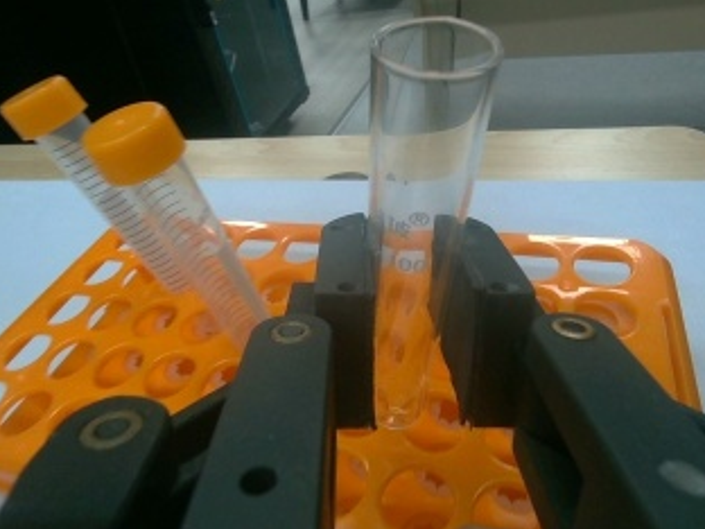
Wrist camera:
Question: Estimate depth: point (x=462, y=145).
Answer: 6.7 cm

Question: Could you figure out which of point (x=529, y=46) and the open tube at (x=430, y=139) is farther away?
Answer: point (x=529, y=46)

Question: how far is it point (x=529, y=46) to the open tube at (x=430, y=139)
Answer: 144.3 cm

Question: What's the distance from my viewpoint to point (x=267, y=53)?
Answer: 176.4 cm

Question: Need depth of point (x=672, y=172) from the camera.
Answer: 30.2 cm

